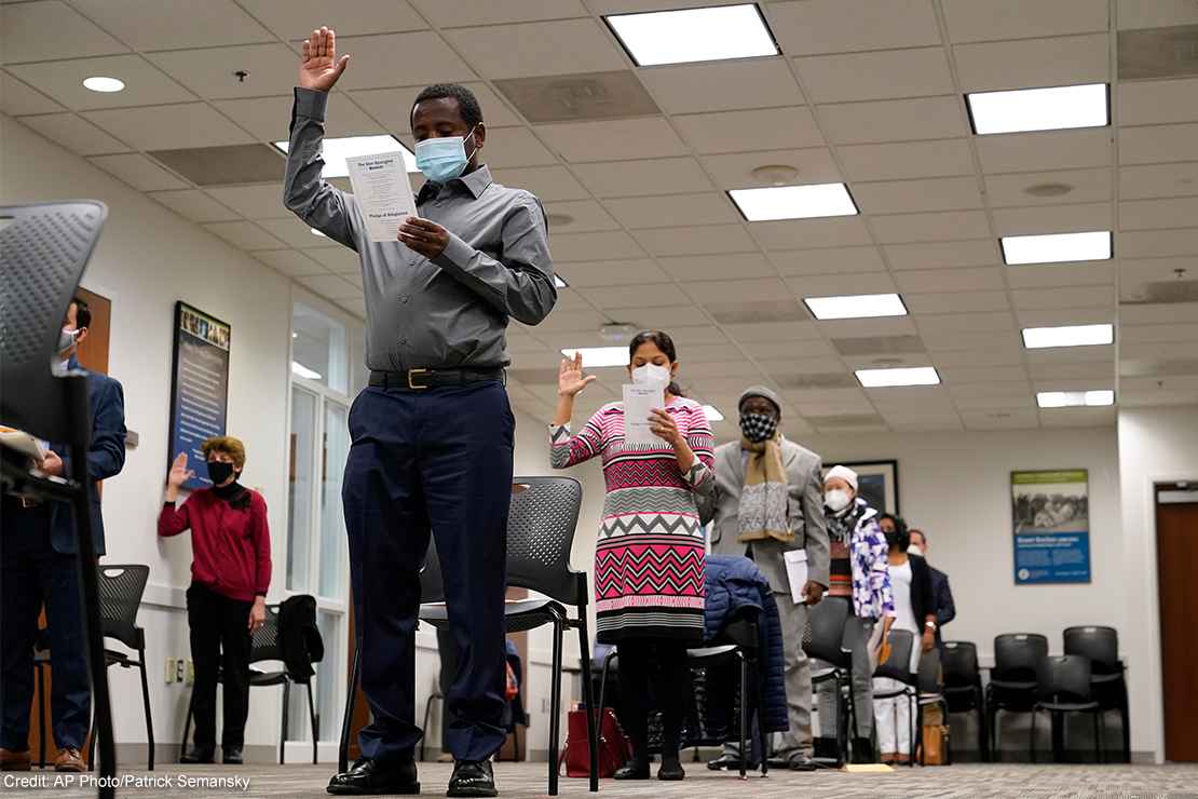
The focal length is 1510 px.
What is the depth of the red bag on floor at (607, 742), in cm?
537.5
